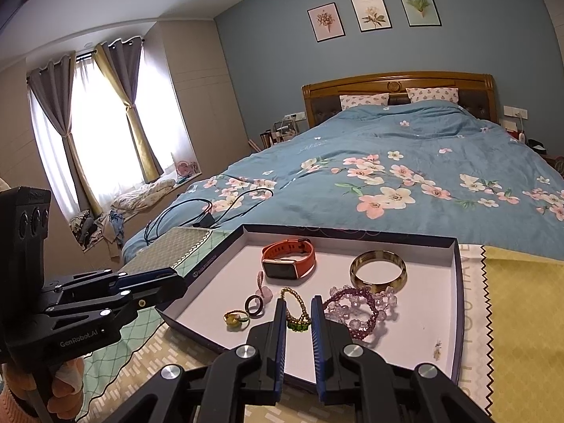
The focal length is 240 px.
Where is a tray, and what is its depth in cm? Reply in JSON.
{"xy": [424, 330], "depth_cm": 18.0}
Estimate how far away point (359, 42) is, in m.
1.542
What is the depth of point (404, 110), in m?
1.463
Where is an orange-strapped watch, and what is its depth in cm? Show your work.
Pixel: (276, 267)
Edges: (261, 261), (315, 257)
Size in pixels = sqrt((315 - 261)^2 + (261 - 257)^2) = 54 px
Real size ≈ 6.2 cm
Depth = focal length * real size / size in pixels = 240 * 6.2 / 54 = 27.6 cm
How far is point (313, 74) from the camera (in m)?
1.959
